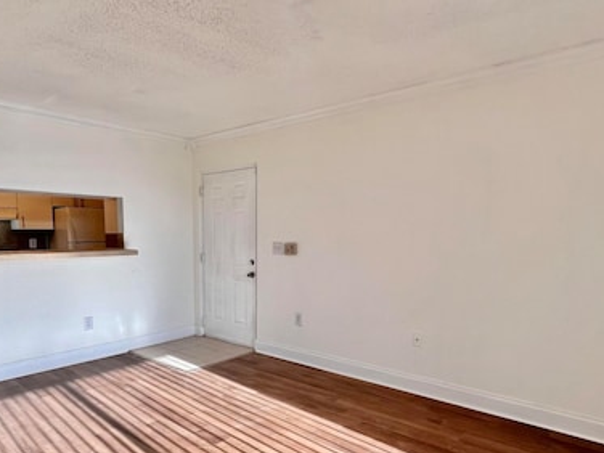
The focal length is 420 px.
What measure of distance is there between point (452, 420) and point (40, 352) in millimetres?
3590

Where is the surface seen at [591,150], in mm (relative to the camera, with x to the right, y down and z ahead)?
(1722, -425, 2834)

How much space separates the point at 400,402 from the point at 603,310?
1439 millimetres

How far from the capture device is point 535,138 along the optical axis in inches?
119

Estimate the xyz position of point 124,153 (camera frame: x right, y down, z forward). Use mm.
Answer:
(-1895, -745, 4434)

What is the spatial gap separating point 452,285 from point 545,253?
0.63 meters

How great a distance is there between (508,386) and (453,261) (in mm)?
959

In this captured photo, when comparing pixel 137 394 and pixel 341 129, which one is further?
pixel 341 129

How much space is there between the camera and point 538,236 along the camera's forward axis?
2.96 meters

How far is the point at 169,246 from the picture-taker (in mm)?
4861

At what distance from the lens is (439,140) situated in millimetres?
3398

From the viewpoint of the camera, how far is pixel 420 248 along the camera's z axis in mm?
3434

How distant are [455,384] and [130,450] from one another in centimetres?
238

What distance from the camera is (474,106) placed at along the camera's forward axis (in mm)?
3263

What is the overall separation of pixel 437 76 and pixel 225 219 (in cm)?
261

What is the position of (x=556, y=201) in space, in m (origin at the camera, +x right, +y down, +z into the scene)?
(1.59, -0.13, 2.92)

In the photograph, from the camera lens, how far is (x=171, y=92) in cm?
339

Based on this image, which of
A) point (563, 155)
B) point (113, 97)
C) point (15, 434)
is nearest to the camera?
point (15, 434)

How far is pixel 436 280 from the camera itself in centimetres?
335

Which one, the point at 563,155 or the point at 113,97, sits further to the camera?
the point at 113,97

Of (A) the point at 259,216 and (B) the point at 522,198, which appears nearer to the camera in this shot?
(B) the point at 522,198

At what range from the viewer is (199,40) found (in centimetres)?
254

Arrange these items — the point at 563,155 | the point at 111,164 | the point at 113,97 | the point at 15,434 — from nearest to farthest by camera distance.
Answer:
the point at 15,434 < the point at 563,155 < the point at 113,97 < the point at 111,164
